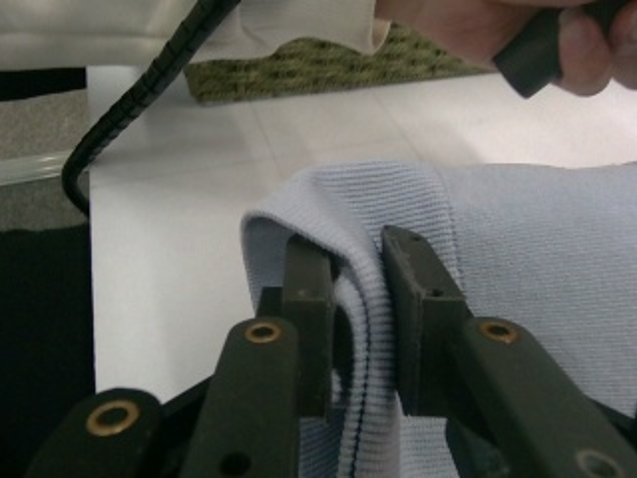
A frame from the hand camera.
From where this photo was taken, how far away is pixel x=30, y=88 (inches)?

around 43.4 in

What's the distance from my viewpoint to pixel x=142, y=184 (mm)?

around 247 mm

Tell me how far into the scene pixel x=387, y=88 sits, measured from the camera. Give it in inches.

around 13.0 in

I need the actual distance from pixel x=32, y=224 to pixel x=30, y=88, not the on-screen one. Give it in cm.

around 36.6 cm

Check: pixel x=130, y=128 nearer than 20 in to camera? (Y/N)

Y

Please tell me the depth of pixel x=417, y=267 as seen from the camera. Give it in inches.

around 3.4 in

